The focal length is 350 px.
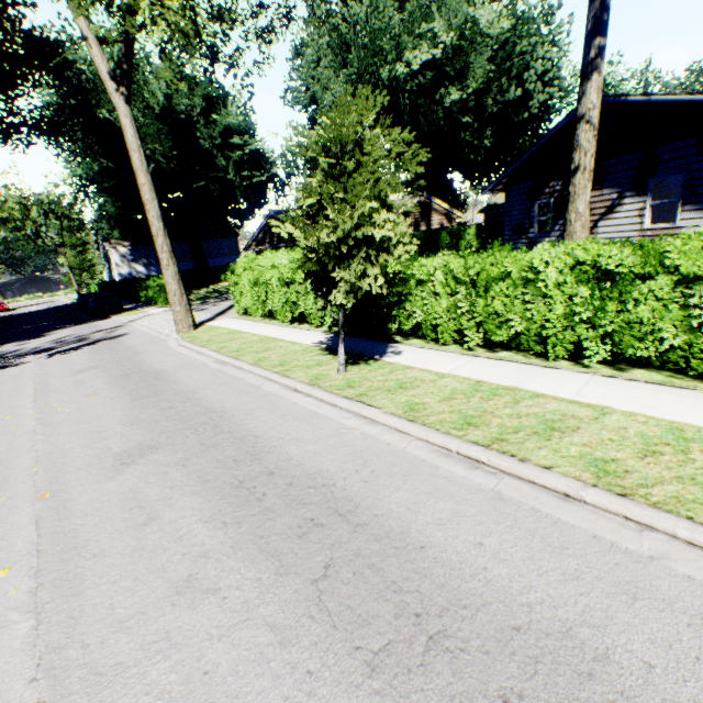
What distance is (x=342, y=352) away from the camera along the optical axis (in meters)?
7.64

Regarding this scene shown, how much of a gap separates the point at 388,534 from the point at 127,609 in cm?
245

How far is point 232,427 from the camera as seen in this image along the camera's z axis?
6289 mm

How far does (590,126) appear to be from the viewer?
1013 cm

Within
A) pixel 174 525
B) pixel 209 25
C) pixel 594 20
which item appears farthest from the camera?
pixel 209 25

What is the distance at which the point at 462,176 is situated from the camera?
3984 centimetres

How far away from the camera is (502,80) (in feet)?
91.1

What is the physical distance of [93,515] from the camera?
14.6 ft

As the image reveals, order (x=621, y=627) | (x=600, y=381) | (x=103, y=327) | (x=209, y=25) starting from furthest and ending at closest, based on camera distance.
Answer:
(x=103, y=327)
(x=209, y=25)
(x=600, y=381)
(x=621, y=627)

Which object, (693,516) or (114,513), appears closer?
(693,516)

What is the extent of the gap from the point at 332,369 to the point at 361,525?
475cm

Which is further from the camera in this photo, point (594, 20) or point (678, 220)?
point (678, 220)

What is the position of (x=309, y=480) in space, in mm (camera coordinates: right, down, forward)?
(-549, 1675, 4562)

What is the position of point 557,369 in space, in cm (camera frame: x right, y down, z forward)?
(385, 34, 657)

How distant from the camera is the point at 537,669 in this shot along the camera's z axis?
2.33 m

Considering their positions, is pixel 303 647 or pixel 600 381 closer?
pixel 303 647

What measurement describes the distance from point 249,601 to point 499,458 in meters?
3.09

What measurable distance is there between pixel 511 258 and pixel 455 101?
24876mm

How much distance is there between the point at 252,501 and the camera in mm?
4312

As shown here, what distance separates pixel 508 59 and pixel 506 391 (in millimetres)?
32877

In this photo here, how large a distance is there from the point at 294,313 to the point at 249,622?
12.5 meters

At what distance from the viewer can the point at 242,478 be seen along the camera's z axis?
4.80m

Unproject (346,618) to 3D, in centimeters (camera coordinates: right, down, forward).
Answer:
(-4, 214, 281)
